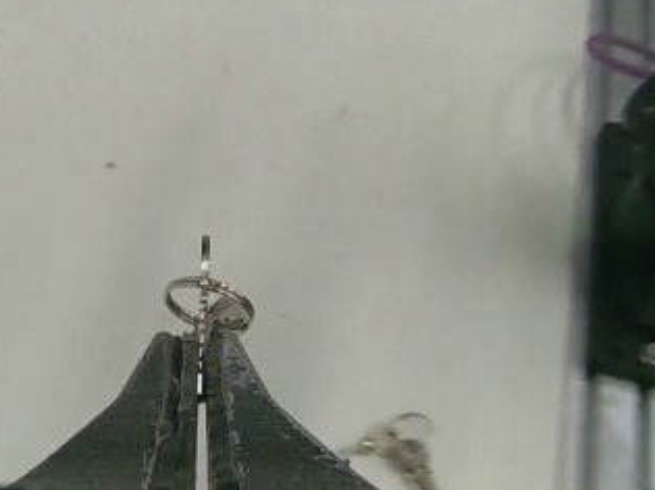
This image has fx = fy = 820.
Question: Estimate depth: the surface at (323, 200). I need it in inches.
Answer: 21.7 in

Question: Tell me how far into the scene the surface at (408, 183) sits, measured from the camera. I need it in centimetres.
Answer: 56.7 cm

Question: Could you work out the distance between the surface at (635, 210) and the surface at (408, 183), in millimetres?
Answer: 140 mm

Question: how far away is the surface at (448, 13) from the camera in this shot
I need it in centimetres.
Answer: 67.0 cm

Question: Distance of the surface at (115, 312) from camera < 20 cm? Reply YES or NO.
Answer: NO

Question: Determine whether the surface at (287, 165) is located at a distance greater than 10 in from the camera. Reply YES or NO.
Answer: YES

